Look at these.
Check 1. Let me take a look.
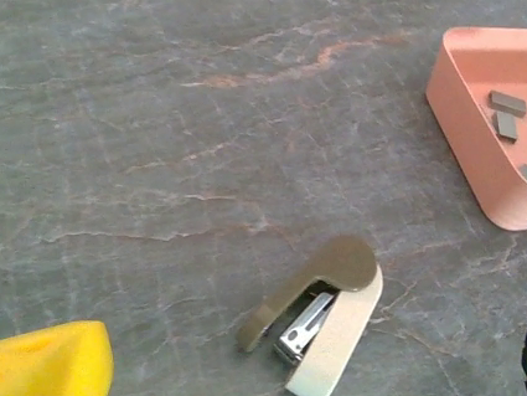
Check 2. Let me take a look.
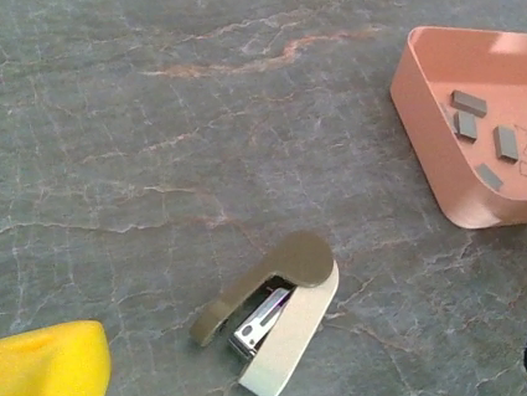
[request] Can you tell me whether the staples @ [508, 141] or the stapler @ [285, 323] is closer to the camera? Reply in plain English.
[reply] Going with the stapler.
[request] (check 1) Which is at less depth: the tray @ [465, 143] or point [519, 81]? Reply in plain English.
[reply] That would be the tray @ [465, 143].
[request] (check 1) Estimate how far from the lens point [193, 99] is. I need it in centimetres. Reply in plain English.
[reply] Estimated at 28.4 centimetres.
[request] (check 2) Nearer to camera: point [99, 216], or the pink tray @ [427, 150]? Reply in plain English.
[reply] Point [99, 216].
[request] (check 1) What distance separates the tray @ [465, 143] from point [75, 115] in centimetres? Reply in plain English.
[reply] I'd say 21.7 centimetres.
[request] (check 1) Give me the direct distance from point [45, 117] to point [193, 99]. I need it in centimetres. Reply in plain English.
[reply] Close to 7.8 centimetres.
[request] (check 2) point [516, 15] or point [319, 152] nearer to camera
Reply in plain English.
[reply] Point [319, 152].
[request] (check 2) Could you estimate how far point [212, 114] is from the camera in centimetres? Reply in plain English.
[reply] Close to 27.8 centimetres.
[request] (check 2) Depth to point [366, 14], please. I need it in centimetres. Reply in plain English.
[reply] 36.6 centimetres.
